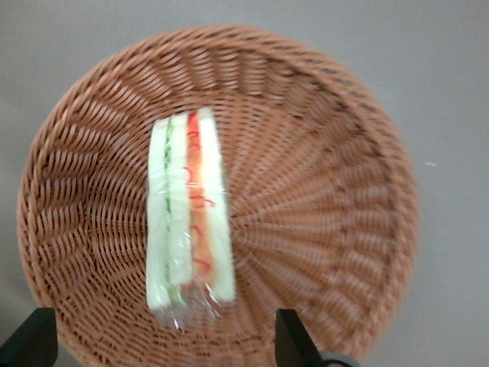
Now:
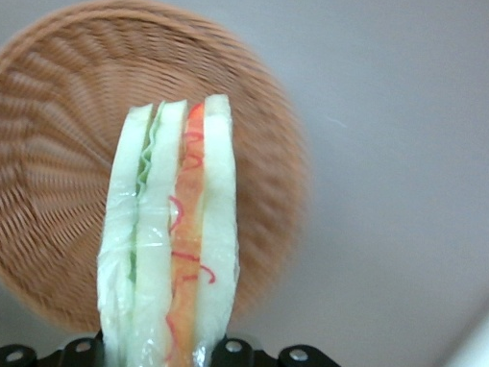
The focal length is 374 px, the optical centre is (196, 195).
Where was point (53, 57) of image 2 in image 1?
[137, 86]
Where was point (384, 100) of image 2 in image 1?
[482, 143]
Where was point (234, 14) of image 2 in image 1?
[328, 49]
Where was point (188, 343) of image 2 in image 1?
moved
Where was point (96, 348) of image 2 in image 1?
on the gripper
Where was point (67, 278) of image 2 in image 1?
[129, 331]
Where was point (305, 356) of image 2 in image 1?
on the gripper
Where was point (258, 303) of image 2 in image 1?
hidden
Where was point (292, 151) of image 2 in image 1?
[404, 197]
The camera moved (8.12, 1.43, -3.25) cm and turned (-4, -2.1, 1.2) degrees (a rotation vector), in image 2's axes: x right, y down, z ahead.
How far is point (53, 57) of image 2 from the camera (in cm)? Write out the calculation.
In image 1: (137, 86)
Lens distortion: small
With the camera's turn undone = (137, 86) rotated by (4, 2.1, -1.2) degrees = (147, 59)
Shift in x = 147 - 53 = 94 px
Pixels from centre = 147 - 196 = -49 px
Depth = (focal length × move right - pixels from centre × move ahead) / shift = (374 × 8.12 - (-49) × (-3.25)) / 94 = (3036.88 - 159.25) / 94 = 2877.63 / 94 = 30.6 cm
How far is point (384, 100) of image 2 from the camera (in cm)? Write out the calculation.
In image 1: (482, 143)
Lens distortion: small
With the camera's turn undone = (482, 143) rotated by (4, 2.1, -1.2) degrees = (507, 108)
Shift in x = 507 - 384 = 123 px
Pixels from centre = 507 - 196 = 311 px
Depth = (focal length × move right - pixels from centre × move ahead) / shift = (374 × 8.12 - 311 × (-3.25)) / 123 = (3036.88 - (-1010.75)) / 123 = 4047.63 / 123 = 32.9 cm
